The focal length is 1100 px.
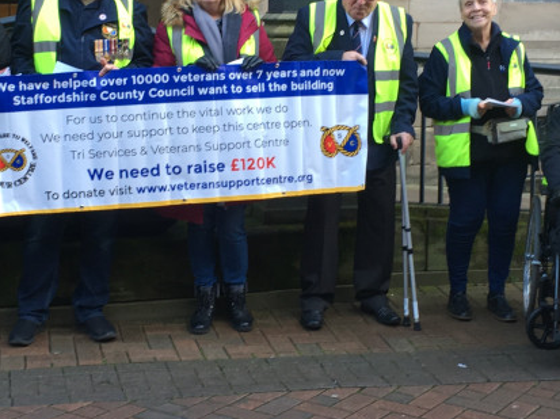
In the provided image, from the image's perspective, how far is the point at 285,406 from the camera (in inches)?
194

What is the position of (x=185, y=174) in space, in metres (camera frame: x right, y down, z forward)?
(-0.50, -0.18, 5.69)

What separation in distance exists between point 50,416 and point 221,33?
2.16 metres

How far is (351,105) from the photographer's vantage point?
19.4 feet

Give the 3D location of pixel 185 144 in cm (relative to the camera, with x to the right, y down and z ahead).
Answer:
(-49, -34, 567)

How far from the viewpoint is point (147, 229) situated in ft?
20.3

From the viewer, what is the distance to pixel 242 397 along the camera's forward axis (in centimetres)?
501

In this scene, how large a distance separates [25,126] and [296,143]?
1.43 meters

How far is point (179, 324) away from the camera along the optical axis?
609 centimetres

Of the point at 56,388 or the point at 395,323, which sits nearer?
the point at 56,388

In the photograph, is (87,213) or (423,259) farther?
(423,259)

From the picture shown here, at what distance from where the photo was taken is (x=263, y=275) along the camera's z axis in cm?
639

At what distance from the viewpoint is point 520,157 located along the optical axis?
20.2 feet

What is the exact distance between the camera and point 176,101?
5624 millimetres

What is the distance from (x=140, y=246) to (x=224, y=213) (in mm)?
587

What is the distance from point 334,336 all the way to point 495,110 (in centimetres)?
152

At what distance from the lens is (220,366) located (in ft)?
17.7

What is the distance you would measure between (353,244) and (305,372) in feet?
4.62

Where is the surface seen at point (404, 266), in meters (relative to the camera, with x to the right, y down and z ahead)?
(0.71, 0.32, 6.30)

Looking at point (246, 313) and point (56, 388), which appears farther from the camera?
point (246, 313)

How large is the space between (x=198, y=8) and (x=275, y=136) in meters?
0.79
